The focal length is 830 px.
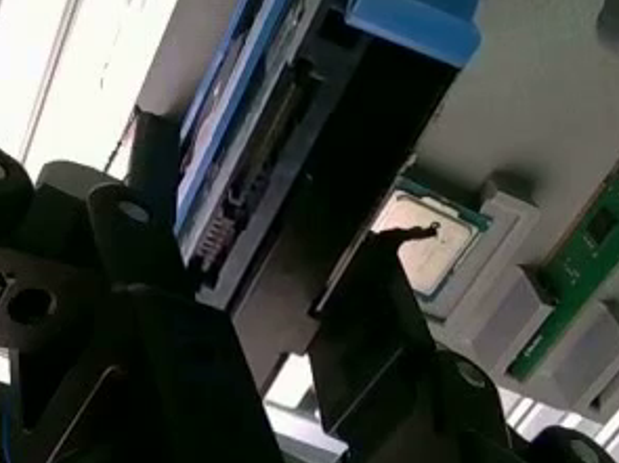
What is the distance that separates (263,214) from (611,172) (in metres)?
0.195

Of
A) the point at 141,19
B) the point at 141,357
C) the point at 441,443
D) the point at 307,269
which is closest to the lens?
the point at 141,357

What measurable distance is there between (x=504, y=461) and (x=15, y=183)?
70mm

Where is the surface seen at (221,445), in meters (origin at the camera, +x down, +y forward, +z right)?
(0.020, 0.076, -0.008)

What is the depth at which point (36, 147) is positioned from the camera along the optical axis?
0.280 m

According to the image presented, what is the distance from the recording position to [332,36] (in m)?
0.115

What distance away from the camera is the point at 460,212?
283 mm

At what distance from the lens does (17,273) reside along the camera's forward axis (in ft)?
0.331

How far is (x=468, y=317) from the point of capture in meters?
0.307

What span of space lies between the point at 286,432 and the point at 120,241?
0.823ft

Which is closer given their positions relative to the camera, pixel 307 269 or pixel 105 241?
pixel 105 241

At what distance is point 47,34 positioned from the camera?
263mm

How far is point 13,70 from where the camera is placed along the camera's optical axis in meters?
0.267

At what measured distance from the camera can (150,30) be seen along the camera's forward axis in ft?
0.869

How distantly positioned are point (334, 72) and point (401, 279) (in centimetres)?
4.2

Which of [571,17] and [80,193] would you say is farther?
[571,17]

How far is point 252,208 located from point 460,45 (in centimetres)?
3.8

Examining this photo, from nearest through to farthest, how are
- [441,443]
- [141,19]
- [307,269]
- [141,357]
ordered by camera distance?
[141,357] → [441,443] → [307,269] → [141,19]

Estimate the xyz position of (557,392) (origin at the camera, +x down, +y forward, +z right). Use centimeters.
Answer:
(6.2, 32.7, 9.3)

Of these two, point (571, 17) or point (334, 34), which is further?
point (571, 17)

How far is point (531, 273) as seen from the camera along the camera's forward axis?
0.305 meters

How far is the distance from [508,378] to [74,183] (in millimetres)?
216

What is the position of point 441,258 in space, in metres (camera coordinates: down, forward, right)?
(0.010, 0.289, 0.044)
